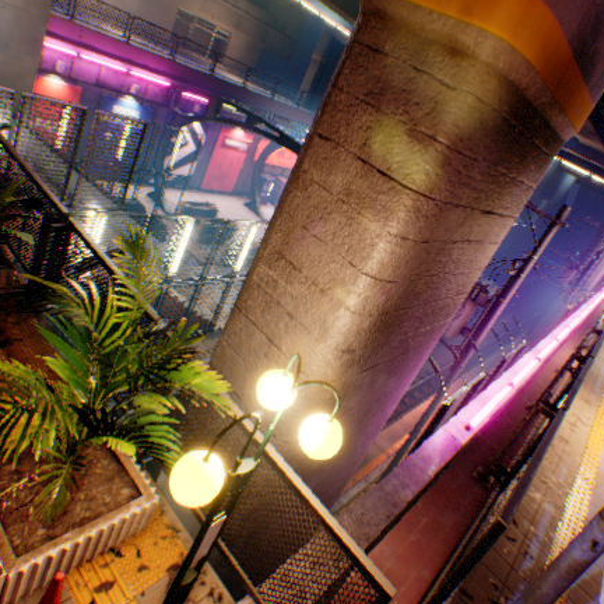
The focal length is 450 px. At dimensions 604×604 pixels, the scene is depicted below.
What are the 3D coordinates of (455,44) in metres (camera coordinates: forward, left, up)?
(2.98, -1.11, 1.87)

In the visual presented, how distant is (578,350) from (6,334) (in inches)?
290

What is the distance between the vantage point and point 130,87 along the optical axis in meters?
22.8

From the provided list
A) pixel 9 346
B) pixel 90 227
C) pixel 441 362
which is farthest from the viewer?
pixel 441 362

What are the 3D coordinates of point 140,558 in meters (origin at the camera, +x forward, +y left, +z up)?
(3.92, 1.24, -2.01)

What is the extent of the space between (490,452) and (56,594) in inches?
180

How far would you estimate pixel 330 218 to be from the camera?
12.8 ft

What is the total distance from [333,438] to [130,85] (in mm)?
24673

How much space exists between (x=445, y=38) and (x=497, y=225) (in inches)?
99.8

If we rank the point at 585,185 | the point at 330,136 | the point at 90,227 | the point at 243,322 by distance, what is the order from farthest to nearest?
the point at 585,185 → the point at 90,227 → the point at 243,322 → the point at 330,136

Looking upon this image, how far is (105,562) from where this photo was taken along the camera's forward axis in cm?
381

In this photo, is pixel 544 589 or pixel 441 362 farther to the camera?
pixel 441 362

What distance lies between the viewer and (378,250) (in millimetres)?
3638

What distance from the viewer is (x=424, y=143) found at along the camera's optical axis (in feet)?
10.6

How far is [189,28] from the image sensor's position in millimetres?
45406

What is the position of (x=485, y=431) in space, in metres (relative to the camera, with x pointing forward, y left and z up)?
(5.85, -2.47, -1.70)

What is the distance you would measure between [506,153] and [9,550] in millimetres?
4778

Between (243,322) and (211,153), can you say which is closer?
(243,322)

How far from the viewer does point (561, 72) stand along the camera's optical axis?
3429 mm

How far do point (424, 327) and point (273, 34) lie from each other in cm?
5380

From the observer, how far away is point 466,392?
1037cm

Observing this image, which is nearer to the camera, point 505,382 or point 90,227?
point 505,382

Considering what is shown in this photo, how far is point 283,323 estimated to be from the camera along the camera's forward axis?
4.38 meters
